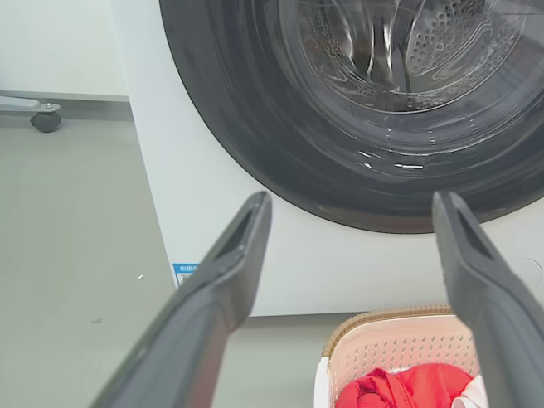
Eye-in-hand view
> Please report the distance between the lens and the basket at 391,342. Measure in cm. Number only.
49.9
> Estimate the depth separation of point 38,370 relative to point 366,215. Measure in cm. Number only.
10.6
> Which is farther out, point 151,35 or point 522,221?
point 522,221
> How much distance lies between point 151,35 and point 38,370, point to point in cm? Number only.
46.0
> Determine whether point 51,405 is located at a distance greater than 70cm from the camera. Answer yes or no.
no
